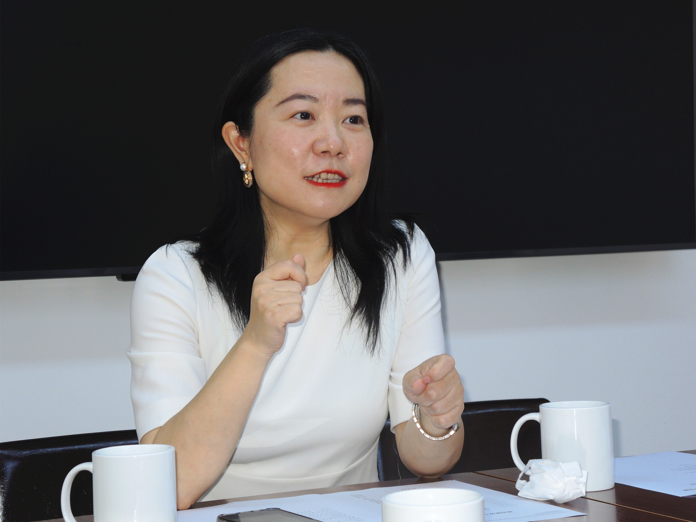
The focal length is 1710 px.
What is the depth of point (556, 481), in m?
1.890
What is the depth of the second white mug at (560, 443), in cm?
198.4
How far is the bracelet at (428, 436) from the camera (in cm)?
188.0
